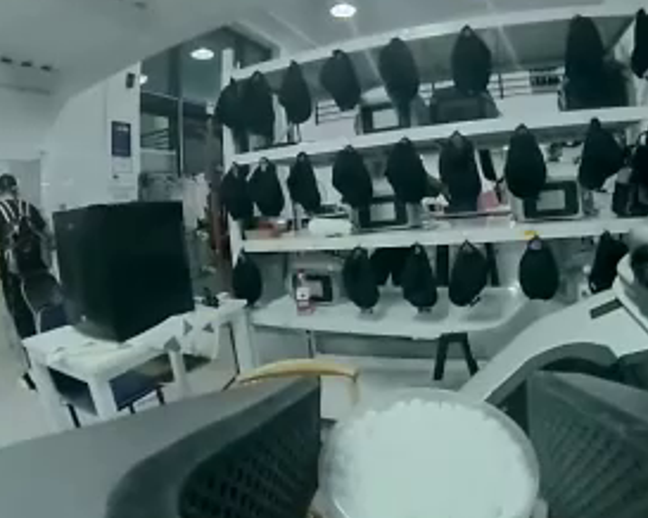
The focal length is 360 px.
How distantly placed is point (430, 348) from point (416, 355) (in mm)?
106

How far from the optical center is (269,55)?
6.701 m

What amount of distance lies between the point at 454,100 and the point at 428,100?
5.13 inches

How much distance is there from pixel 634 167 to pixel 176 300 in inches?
71.81

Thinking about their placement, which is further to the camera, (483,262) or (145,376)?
(145,376)

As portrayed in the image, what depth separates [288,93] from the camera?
4.875 ft

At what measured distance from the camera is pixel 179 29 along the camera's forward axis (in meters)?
2.706

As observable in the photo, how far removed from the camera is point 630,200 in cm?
99.0

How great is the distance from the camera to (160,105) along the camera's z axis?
5065 mm

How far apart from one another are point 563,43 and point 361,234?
49.28 inches

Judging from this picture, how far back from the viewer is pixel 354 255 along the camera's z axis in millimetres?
1465

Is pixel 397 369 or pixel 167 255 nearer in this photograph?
pixel 167 255

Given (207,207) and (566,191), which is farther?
(207,207)

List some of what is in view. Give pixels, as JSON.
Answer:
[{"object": "lid", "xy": [421, 466]}]

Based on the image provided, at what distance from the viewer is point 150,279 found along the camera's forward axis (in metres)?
1.355

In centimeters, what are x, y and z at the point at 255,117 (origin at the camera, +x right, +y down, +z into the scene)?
(-33.6, -63.8, 160.0)

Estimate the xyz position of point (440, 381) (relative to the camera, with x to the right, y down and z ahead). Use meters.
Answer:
(0.457, 0.516, 1.406)

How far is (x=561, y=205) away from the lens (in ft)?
3.930
